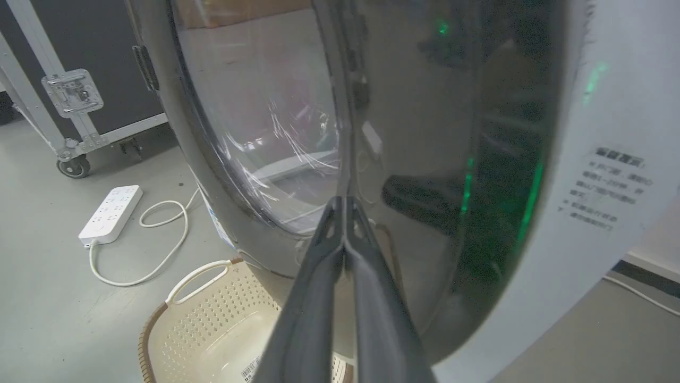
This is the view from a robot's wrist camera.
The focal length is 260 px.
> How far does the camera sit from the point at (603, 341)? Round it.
approximately 50 cm
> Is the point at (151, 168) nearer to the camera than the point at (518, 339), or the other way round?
the point at (518, 339)
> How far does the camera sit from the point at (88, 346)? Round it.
approximately 50 cm
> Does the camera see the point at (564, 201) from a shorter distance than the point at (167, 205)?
yes
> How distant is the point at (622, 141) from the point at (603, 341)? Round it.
approximately 64 cm
